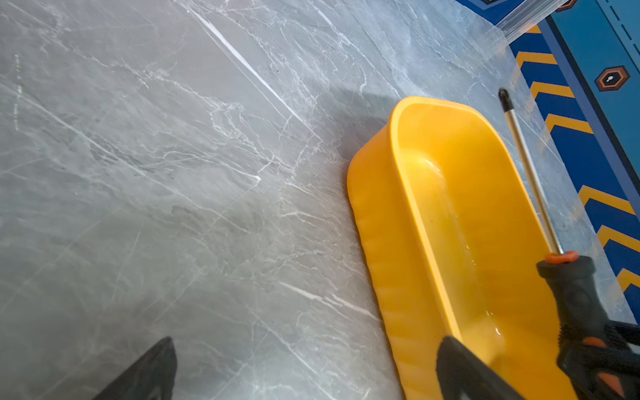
how much behind the point at 488,115 is the point at 616,258
About 4.8 inches.
How far away from the viewer does the point at 426,243 sit?
About 6.1 inches.
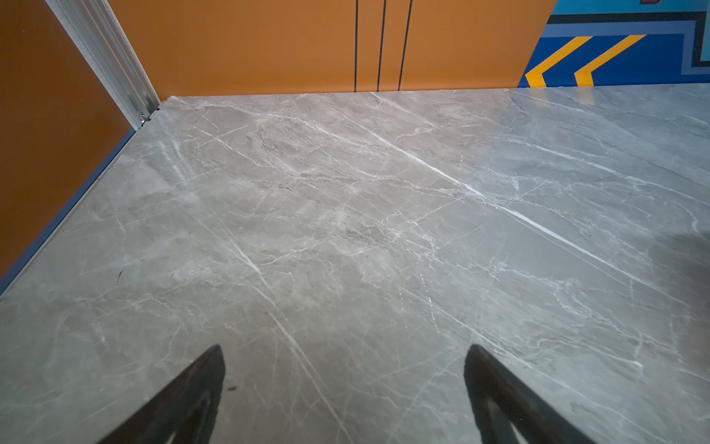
how much behind the point at 123,182 is the point at 482,39
About 4.4 inches.
How far away from the viewer does the point at 608,292 sit?
About 7.3 inches.
